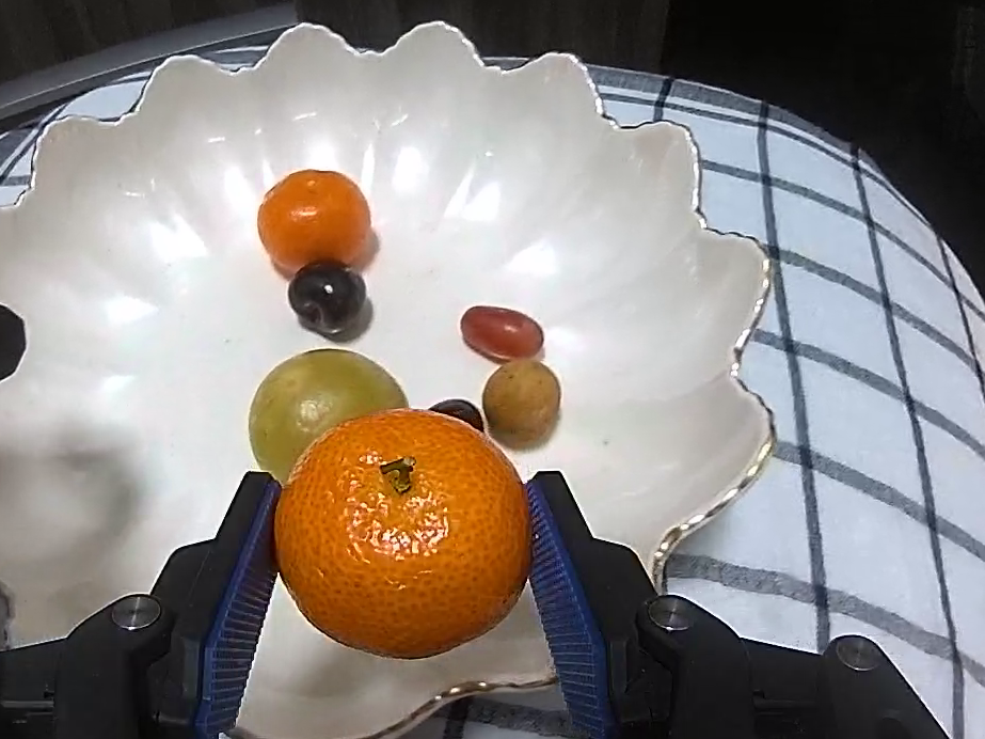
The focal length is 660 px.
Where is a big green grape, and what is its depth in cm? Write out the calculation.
Position in the image: (318, 402)
Opposite edges: (250, 442), (377, 364)
Apparent span = √((377 - 250)² + (442 - 364)²) = 149 px
Real span ≈ 4.3 cm
Distance = focal length · real span / apparent span = 660 · 4.3 / 149 = 19.0 cm
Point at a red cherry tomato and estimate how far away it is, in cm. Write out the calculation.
Position in the image: (503, 331)
Opposite edges: (461, 334), (542, 334)
Apparent span = 542 - 461 = 81 px
Real span ≈ 2.9 cm
Distance = focal length · real span / apparent span = 660 · 2.9 / 81 = 23.6 cm
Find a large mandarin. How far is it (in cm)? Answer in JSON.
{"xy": [400, 532], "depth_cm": 9.6}
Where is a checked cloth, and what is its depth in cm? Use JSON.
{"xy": [871, 430], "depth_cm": 20.3}
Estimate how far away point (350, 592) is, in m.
0.095
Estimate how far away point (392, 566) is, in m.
0.094
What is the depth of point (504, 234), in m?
0.269
